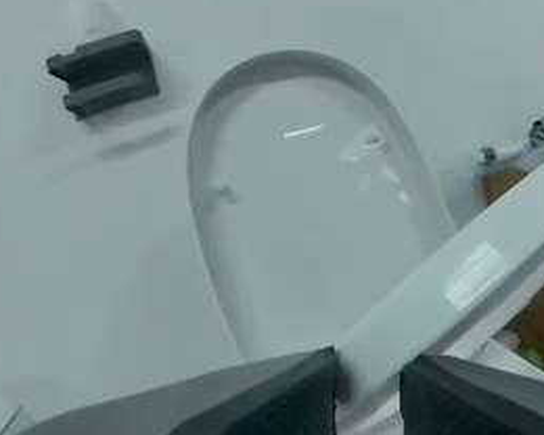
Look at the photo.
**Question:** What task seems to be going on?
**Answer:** The gripper seems to be handling a glossy white object.

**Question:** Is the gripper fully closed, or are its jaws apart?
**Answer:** Jaws apart

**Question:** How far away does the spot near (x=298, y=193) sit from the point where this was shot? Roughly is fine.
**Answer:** 46 cm

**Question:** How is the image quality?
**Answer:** Soft and slightly blurry

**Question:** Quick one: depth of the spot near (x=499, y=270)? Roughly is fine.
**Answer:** 8 cm

